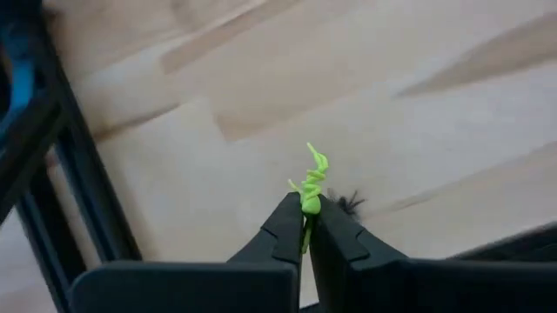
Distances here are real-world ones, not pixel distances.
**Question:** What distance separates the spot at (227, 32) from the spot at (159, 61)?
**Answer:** 6.1 cm.

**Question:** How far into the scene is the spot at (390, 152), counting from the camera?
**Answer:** 20.4 cm.

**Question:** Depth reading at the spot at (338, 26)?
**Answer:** 20.5 cm.

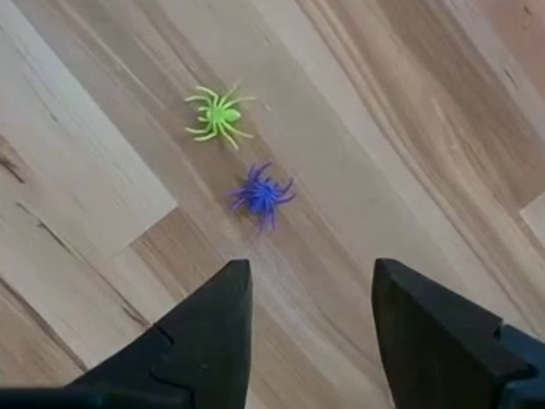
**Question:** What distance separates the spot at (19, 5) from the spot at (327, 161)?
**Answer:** 16.4 cm.

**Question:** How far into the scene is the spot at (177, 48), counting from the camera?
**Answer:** 24.4 cm.

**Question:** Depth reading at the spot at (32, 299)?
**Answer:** 25.2 cm.

